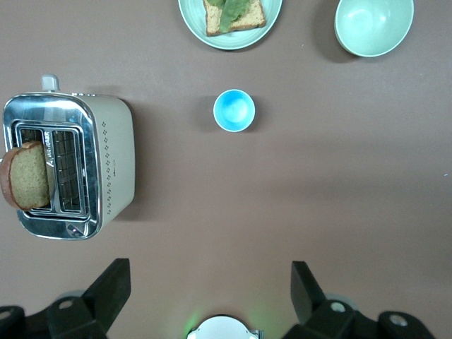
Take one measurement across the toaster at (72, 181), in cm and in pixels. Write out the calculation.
Actual size ≈ 24.9 cm
Opposite edges: (65, 93), (77, 239)
Apparent size = sqrt((77 - 65)^2 + (239 - 93)^2) = 146 px
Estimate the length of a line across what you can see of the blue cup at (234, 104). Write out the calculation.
Actual size ≈ 8.2 cm
Opposite edges: (234, 89), (234, 131)
Apparent size = 131 - 89 = 42 px
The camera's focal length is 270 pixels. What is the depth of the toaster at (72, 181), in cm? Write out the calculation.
Distance from the camera = focal length * actual size / apparent size = 270 * 24.9 / 146 = 46.0 cm
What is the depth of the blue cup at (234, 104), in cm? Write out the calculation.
Distance from the camera = focal length * actual size / apparent size = 270 * 8.2 / 42 = 52.7 cm
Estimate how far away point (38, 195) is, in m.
0.449
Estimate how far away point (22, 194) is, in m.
0.422
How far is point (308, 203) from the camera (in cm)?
62.9
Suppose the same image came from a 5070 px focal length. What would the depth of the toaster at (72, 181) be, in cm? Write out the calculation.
Distance from the camera = focal length * actual size / apparent size = 5070 * 24.9 / 146 = 864.7 cm
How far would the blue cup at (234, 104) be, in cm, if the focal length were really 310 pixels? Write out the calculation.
Distance from the camera = focal length * actual size / apparent size = 310 * 8.2 / 42 = 60.5 cm
